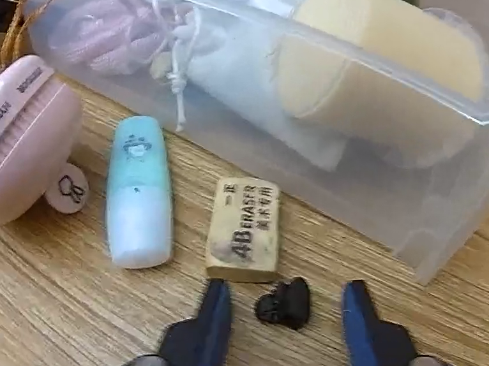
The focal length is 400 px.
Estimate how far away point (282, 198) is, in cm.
16.0
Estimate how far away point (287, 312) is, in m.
0.121
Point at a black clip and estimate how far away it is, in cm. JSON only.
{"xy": [285, 305], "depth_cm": 12.2}
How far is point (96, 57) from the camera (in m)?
0.166
